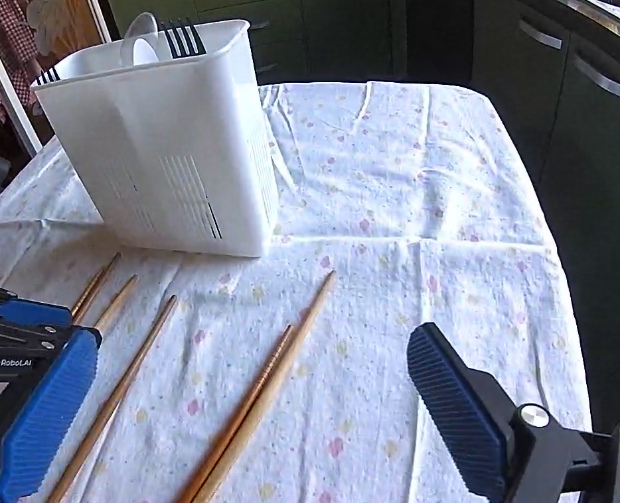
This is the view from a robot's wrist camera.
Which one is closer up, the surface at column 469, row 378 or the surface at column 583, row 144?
The surface at column 469, row 378 is nearer.
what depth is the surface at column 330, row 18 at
1614 millimetres, roughly.
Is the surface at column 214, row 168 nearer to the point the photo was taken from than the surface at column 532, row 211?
Yes.
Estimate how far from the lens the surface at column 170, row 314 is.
Estimated at 265 millimetres.
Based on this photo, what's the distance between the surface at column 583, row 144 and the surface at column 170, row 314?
Looks like 649 millimetres.
